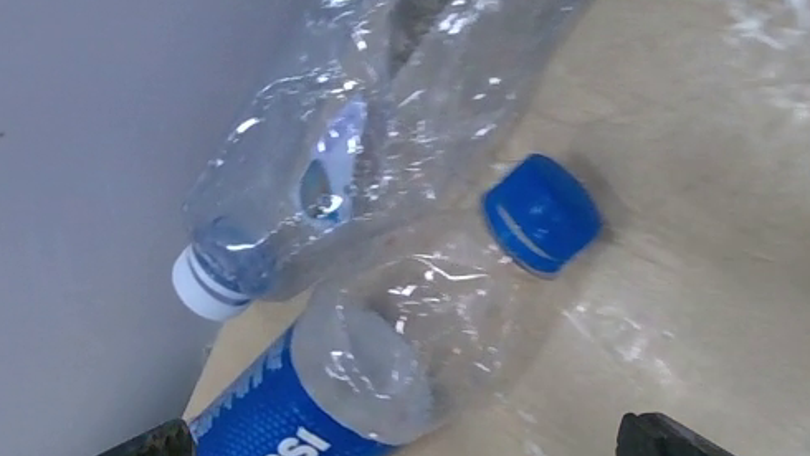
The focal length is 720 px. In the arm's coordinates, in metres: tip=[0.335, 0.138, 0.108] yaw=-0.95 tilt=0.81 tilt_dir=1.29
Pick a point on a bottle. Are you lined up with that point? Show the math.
Bottle: pixel (389, 103)
Spot straight below the gripper: (593, 325)
Offset right in the image ≈ -0.078 m
Offset up in the image ≈ 0.068 m
Image right, in the arm's axes = (cos(yaw), sin(yaw)) = (cos(-0.95), sin(-0.95)) = (0.582, -0.813)
Image up, in the arm's axes = (-sin(yaw), cos(yaw)) = (0.813, 0.582)
Move = offset right × image right + offset up × image up = -0.078 × (0.582, -0.813) + 0.068 × (0.813, 0.582) = (0.010, 0.103) m
Goal = tip + move = (0.335, 0.138) + (0.010, 0.103) = (0.345, 0.241) m
Length of the move = √(0.010² + 0.103²) = 0.103 m
Lined up (within 0.02 m)? 0.103 ≥ 0.02, so no
